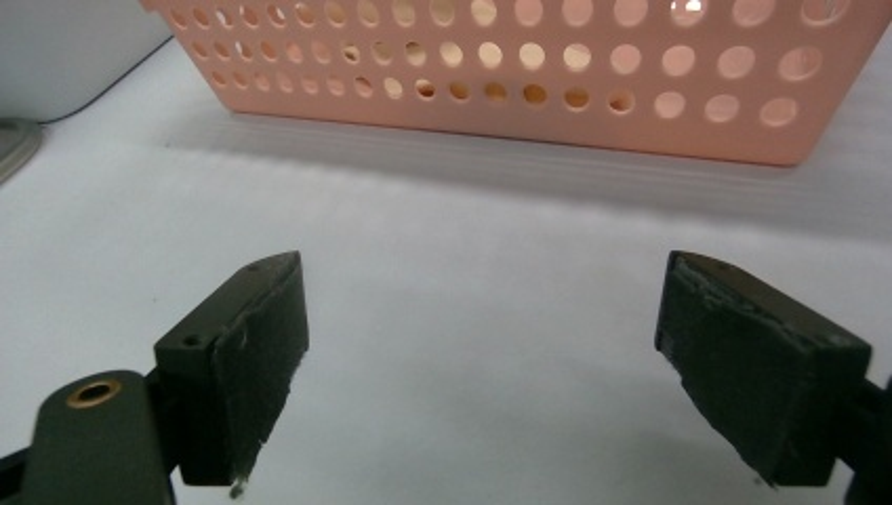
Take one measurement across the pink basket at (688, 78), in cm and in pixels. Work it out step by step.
Real span ≈ 26.1 cm
Edges: (207, 82), (853, 82)
Apparent span = 853 - 207 = 646 px
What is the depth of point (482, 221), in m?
0.16
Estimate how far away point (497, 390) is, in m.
0.12
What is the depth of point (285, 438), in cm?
12.4
